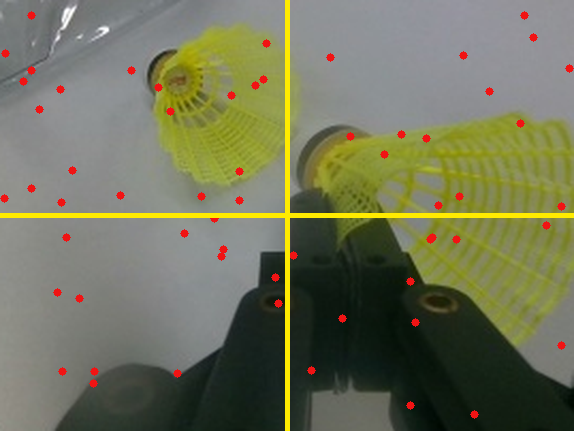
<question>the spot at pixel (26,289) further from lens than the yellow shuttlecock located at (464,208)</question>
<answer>Yes.</answer>
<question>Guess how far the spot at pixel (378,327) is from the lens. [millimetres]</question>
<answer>Seen from the camera, the spot at pixel (378,327) lies at a depth of 80 millimeters.</answer>
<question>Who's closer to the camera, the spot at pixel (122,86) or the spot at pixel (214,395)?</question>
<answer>In the comparison between the spot at pixel (122,86) and the spot at pixel (214,395), the closer to the camera is the spot at pixel (214,395).</answer>
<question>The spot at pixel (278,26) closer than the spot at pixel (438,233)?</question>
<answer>No.</answer>
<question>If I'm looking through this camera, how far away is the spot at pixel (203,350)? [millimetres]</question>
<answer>The spot at pixel (203,350) appears at a camera distance of 167 millimeters.</answer>
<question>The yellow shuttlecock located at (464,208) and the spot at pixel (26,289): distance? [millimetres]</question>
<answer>Between the yellow shuttlecock located at (464,208) and the spot at pixel (26,289), the distance is 173 millimeters.</answer>
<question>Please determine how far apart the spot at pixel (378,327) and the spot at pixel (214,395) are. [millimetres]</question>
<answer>Straight-line distance, the spot at pixel (378,327) to the spot at pixel (214,395): 35 millimeters.</answer>
